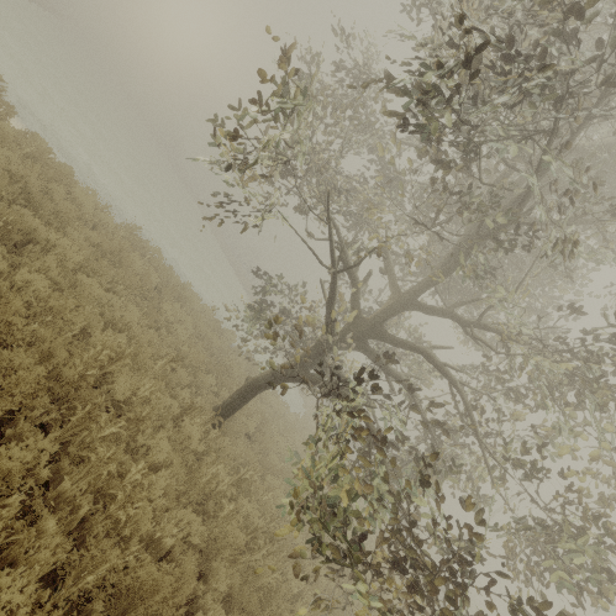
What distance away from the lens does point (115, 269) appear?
359 inches

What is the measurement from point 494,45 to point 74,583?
6449 millimetres

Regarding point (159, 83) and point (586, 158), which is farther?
point (159, 83)

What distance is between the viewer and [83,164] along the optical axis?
1492cm

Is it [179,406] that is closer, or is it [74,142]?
[179,406]

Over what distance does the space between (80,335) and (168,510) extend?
3.12 m

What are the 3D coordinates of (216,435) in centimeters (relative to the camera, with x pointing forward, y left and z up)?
(853, 191, -264)

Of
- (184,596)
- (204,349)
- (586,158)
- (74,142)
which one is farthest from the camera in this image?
(74,142)

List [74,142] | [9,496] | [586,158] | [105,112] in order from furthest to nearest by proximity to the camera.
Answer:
[105,112], [74,142], [586,158], [9,496]

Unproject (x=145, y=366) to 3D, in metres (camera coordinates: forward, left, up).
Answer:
(7.31, 2.93, -1.02)

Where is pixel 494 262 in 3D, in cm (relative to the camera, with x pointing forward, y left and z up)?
(1312, -633, 158)

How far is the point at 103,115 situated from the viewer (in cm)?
3180

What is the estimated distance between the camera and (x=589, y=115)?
5583 millimetres

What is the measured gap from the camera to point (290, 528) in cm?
568

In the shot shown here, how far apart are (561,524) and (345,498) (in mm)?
4147

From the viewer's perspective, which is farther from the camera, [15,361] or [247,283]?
[247,283]

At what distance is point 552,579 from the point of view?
5357 millimetres

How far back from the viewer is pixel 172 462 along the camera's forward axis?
22.2ft

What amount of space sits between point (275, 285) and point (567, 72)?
900 centimetres
